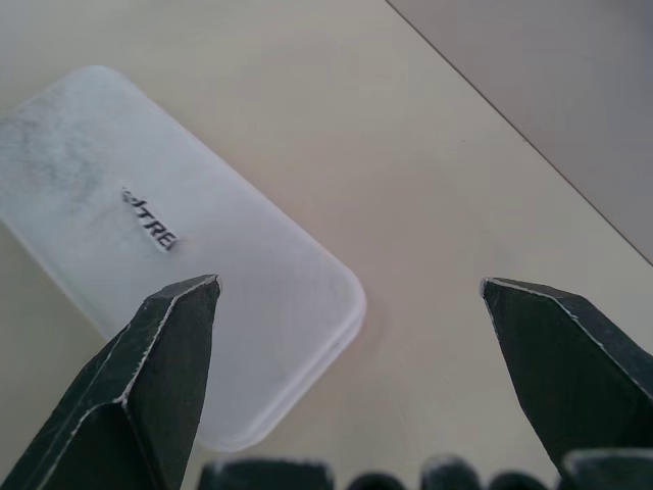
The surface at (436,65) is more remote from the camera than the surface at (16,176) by 4.8 cm.
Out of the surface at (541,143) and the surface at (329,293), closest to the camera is the surface at (329,293).
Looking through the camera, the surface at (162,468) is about 6.4 cm away.
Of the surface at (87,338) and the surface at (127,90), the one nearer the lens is the surface at (87,338).
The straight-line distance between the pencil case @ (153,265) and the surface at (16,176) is 9.5 cm.
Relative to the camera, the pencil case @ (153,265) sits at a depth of 18.9 cm.
